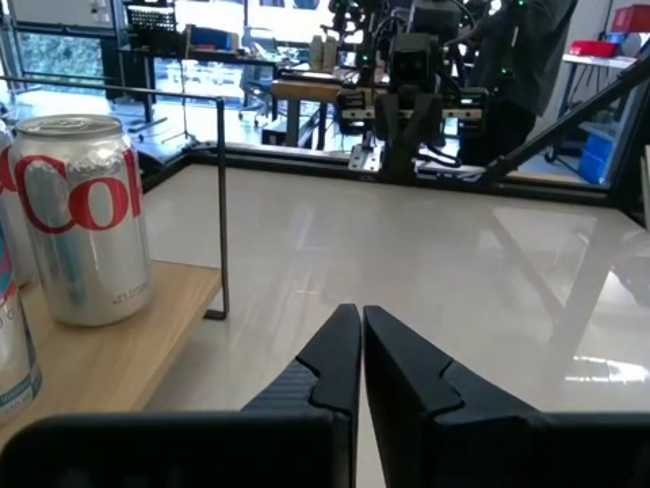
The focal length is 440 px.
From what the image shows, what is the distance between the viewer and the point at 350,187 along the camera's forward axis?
71.2 cm

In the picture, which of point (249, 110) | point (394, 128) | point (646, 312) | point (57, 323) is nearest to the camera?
point (57, 323)

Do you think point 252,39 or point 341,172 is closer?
point 341,172

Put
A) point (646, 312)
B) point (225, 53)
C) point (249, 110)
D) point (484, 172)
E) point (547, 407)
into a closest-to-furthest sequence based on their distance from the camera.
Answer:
point (547, 407) → point (646, 312) → point (484, 172) → point (225, 53) → point (249, 110)

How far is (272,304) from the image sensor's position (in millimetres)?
401

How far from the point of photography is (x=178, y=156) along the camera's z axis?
2.387 feet

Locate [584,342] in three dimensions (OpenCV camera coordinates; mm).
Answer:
(229, 87, 386)

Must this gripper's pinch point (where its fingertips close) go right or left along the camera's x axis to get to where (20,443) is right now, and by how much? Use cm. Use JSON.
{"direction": "left", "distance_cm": 3.4}

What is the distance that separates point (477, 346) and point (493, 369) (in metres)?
0.03

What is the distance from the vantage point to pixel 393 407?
7.7 centimetres

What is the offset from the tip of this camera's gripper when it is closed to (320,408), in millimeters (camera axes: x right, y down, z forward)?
(-9, 2, -51)

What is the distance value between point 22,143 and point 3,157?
59mm

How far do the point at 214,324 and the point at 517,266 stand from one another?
34.8 centimetres

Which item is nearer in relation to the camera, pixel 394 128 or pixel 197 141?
pixel 394 128

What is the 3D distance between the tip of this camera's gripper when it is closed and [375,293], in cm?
32.6

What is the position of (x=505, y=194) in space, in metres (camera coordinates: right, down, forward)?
(0.300, -0.082, 0.730)

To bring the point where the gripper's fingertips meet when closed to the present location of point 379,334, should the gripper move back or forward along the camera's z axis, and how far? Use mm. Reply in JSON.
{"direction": "back", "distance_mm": 22}

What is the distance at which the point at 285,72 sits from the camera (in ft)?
6.50

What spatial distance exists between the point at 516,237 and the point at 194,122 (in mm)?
3803

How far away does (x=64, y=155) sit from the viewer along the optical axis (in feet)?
0.74

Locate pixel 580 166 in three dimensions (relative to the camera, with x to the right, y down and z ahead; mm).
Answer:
(2039, -621, 3508)

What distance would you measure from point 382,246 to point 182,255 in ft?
0.75

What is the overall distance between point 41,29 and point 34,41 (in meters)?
0.14

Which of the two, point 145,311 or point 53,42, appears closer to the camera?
point 145,311

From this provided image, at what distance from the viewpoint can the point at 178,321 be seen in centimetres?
30.2

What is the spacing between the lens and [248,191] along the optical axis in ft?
2.15

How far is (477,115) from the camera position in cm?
59.3
